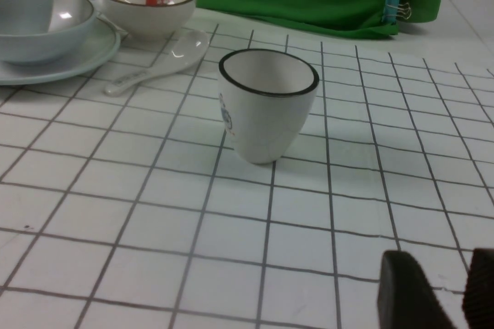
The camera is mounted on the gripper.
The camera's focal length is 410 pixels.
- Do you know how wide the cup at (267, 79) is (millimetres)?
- Roughly 68 millimetres.
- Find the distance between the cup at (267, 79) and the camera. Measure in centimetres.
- Roughly 35 centimetres.
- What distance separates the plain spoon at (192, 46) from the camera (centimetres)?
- Roughly 45 centimetres.
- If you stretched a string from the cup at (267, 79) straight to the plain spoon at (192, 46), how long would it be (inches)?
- Roughly 6 inches.
